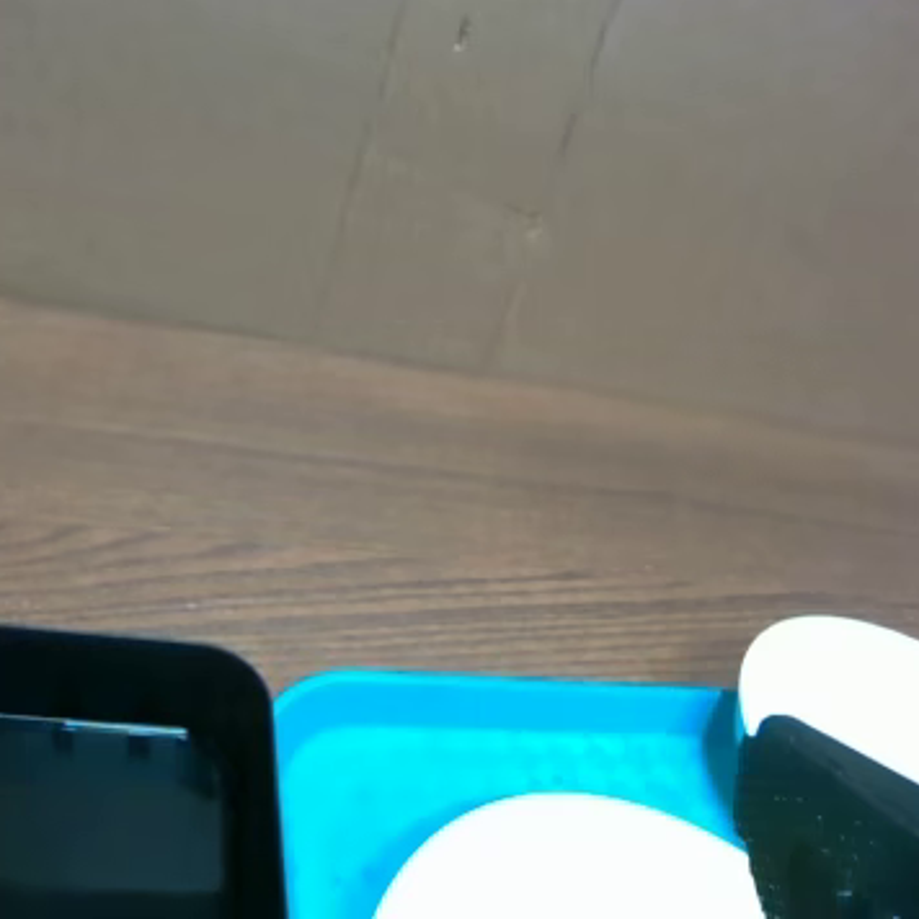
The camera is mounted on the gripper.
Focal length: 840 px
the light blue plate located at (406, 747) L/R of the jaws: right
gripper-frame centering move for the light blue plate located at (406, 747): right 2.6 cm, down 16.9 cm
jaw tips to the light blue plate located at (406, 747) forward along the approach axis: 16.8 cm
